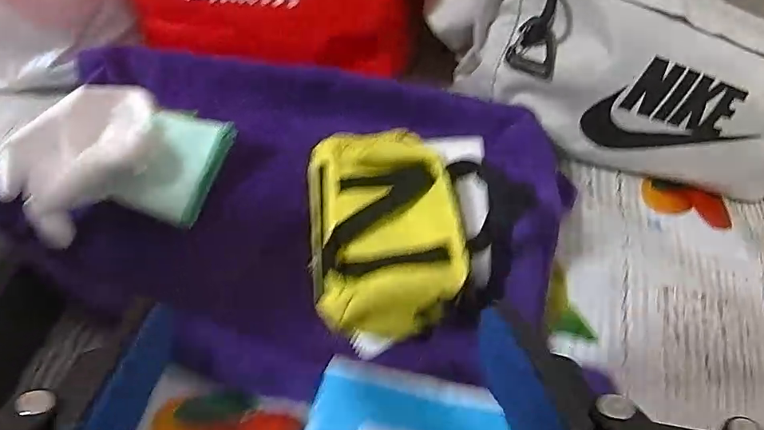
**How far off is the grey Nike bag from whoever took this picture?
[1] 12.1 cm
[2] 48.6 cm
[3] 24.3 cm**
3

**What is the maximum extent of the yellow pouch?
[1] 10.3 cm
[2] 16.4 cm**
1

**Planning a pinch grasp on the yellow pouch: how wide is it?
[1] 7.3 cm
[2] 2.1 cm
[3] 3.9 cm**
1

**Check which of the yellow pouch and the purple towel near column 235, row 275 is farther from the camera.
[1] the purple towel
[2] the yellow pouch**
1

